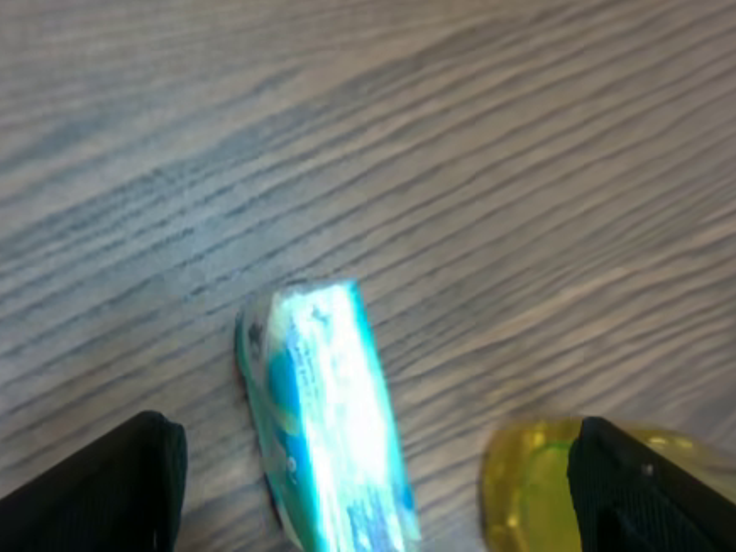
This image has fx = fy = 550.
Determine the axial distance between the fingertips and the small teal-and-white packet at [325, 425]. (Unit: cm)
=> Around 3.1 centimetres to go.
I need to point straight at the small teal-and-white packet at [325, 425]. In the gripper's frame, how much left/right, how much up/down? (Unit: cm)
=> Go 1.0 centimetres to the left and 2.6 centimetres down.
